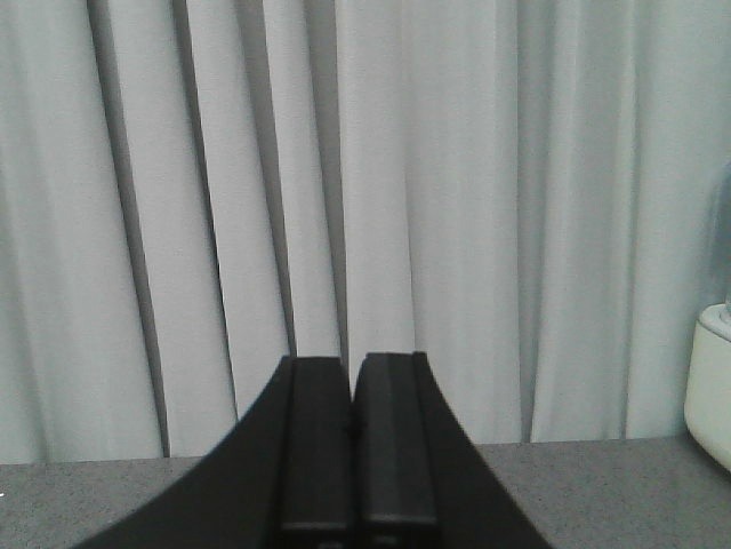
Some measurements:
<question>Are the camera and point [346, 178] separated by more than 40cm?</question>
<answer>Yep</answer>
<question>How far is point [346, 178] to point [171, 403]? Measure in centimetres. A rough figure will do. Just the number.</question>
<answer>37</answer>
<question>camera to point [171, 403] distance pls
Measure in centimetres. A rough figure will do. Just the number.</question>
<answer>73</answer>
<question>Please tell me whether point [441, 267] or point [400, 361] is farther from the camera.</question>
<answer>point [441, 267]</answer>
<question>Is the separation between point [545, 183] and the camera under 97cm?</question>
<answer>Yep</answer>
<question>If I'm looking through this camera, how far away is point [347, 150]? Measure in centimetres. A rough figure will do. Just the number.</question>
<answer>66</answer>
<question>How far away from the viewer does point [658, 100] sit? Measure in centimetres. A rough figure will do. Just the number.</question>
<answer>67</answer>
